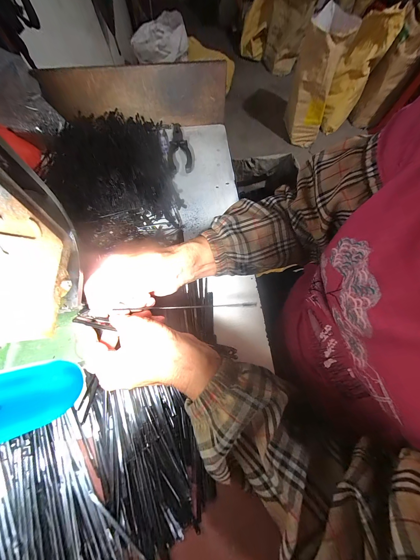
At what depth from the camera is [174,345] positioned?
0.182 meters

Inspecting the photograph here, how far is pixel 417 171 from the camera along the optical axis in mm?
162

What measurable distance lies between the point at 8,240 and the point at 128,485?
0.857 ft

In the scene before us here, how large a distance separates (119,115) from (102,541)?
717mm

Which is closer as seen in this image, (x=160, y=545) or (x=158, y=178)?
(x=160, y=545)

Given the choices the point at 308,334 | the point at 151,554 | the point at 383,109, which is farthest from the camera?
the point at 383,109

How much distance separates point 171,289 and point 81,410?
18.6cm

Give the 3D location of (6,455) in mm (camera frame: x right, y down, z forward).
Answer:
(-216, 186, 219)

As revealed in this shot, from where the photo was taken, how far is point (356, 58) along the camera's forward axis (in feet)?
4.939

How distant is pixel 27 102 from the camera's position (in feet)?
1.313

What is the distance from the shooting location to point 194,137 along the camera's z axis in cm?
49.7

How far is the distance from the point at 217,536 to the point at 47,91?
763 millimetres

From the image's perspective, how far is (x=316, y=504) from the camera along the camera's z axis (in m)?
0.158

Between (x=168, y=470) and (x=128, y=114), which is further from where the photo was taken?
(x=128, y=114)

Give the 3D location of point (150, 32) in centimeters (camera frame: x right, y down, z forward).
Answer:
(-50.0, -208.9, 174.8)

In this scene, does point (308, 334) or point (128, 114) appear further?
point (128, 114)

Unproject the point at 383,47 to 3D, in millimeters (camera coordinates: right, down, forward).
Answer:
(1198, -1601, 1423)

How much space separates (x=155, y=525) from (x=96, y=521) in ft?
0.196

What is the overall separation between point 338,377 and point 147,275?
0.853 ft

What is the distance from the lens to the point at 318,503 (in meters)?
0.158

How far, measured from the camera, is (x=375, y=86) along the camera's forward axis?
1.603 meters

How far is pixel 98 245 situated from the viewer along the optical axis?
0.353m

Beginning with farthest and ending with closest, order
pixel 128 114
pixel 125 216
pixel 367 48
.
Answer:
pixel 367 48, pixel 128 114, pixel 125 216
